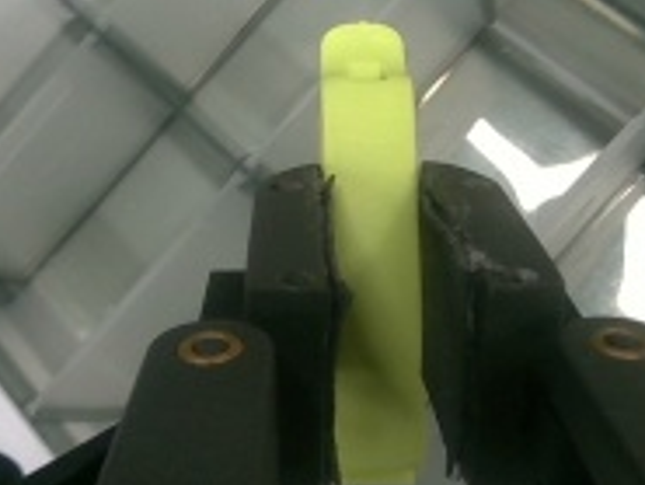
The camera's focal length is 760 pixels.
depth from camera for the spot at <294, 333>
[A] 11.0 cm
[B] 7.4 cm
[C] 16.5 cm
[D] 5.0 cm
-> B
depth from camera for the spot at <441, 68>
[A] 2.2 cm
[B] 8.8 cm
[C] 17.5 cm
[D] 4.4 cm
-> C
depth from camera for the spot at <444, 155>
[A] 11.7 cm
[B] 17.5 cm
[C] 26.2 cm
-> B
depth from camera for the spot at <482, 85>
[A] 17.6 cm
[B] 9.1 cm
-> A
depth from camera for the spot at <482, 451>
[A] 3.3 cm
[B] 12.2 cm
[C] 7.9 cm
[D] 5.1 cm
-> C
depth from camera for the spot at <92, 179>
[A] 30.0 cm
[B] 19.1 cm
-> B
